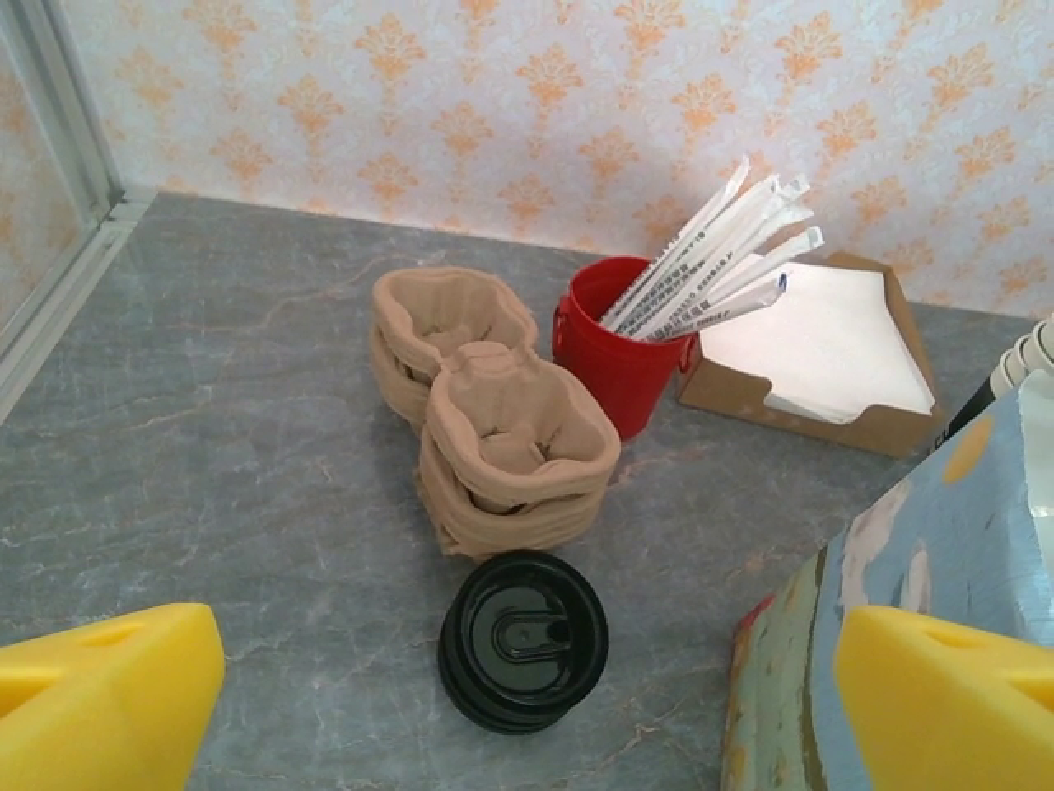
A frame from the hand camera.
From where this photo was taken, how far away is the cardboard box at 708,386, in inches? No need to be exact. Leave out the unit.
21
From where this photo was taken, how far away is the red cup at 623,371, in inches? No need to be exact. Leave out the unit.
18
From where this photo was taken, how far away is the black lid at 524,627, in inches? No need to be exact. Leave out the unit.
15
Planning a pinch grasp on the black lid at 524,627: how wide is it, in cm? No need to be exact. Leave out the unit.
10
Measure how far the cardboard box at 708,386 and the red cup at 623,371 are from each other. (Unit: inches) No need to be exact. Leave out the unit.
5
